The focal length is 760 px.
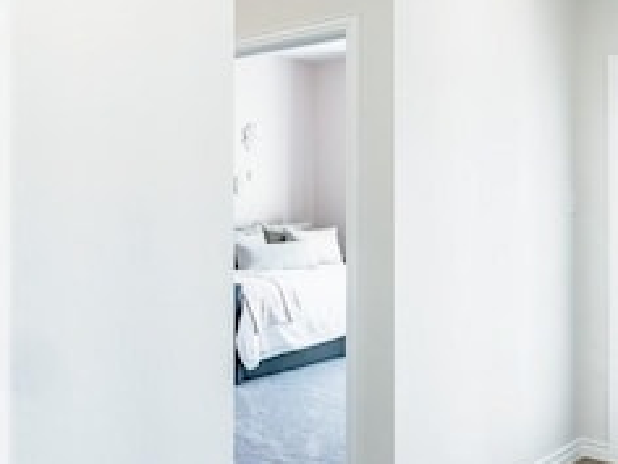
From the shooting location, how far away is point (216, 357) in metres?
2.18

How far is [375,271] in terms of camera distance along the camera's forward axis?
2.97 metres

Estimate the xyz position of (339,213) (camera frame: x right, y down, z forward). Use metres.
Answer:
(0.25, -0.20, 8.27)

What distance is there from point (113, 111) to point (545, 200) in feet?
8.78

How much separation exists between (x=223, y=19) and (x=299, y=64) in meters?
6.05

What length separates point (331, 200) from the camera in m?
8.25

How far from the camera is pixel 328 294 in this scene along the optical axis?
588 centimetres

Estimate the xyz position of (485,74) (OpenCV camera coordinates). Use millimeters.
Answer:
(703, -671, 3461)

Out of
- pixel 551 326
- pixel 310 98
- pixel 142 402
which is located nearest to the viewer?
pixel 142 402

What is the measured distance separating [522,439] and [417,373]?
1027 millimetres

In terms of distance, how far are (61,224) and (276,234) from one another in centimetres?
517

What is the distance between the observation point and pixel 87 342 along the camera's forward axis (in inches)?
70.6

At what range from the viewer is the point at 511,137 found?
3692mm

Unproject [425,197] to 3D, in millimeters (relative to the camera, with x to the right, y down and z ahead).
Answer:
(405, -135, 3072)

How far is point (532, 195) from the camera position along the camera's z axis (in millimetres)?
3888

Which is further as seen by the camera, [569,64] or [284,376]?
[284,376]

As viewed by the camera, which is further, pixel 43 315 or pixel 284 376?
pixel 284 376

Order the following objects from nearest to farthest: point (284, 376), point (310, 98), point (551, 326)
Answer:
point (551, 326), point (284, 376), point (310, 98)

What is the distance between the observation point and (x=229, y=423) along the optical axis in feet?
7.34

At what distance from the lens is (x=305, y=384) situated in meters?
5.25

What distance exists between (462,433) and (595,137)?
68.3 inches

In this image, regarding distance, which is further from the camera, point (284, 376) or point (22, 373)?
point (284, 376)

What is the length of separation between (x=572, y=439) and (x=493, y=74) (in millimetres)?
1934
